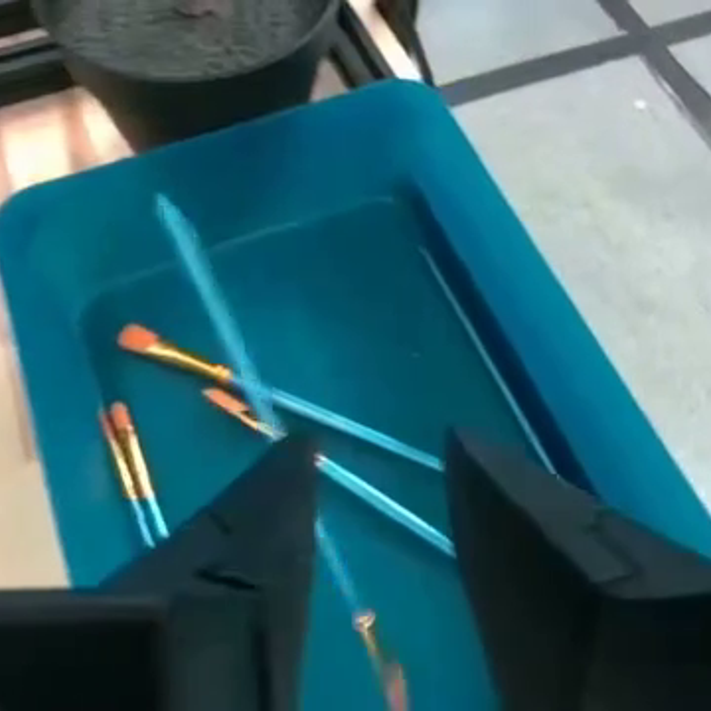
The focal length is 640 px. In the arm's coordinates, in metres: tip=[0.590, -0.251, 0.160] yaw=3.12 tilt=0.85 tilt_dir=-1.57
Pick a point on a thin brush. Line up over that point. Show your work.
Thin brush: pixel (399, 514)
Going straight down, the gripper lands at: (372, 587)
Offset right in the image ≈ 0.010 m
Offset up in the image ≈ 0.027 m
Image right, in the arm's axes = (cos(yaw), sin(yaw)) = (cos(3.12), sin(3.12)) = (-1.000, 0.022)
Image up, in the arm's axes = (-sin(yaw), cos(yaw)) = (-0.022, -1.000)
Move = offset right · image right + offset up · image up = 0.010 · (-1.000, 0.022) + 0.027 · (-0.022, -1.000) = (-0.011, -0.027) m
New position = tip + move = (0.590, -0.251) + (-0.011, -0.027) = (0.579, -0.278) m
Length of the move = √((-0.011)² + (-0.027)²) = 0.029 m
Lined up already (within 0.02 m)? 0.029 ≥ 0.02, so no
